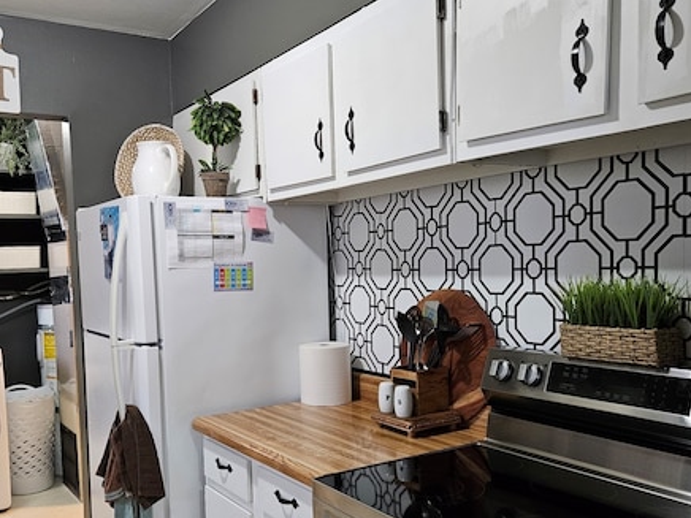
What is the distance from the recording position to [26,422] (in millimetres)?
4003

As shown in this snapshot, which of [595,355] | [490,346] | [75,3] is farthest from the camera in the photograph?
[75,3]

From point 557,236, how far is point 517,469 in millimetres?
607

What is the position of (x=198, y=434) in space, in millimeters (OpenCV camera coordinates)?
(-496, 595, 2228)

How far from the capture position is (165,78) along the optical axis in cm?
308

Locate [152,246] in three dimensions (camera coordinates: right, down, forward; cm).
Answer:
(-63, -4, 218)

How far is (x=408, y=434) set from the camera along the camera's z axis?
1853 millimetres

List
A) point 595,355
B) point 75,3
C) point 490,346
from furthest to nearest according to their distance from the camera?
point 75,3 → point 490,346 → point 595,355

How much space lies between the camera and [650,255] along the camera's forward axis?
1.59m

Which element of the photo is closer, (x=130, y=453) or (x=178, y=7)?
(x=130, y=453)

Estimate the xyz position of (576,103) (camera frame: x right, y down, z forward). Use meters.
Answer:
(0.44, -0.29, 1.35)

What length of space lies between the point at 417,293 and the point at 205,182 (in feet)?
2.93

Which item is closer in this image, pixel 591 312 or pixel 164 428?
pixel 591 312

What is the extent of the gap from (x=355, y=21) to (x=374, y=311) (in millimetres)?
963

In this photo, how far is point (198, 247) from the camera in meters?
2.25

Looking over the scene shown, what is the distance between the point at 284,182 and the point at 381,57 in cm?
59

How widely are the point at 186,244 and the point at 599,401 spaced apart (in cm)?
136

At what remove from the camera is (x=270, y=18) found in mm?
2447

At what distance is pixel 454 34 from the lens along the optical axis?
1.63 metres

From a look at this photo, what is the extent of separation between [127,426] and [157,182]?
0.88m

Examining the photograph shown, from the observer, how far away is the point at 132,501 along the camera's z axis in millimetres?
2144

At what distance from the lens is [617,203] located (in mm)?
1653

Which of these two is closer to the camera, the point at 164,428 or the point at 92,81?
the point at 164,428
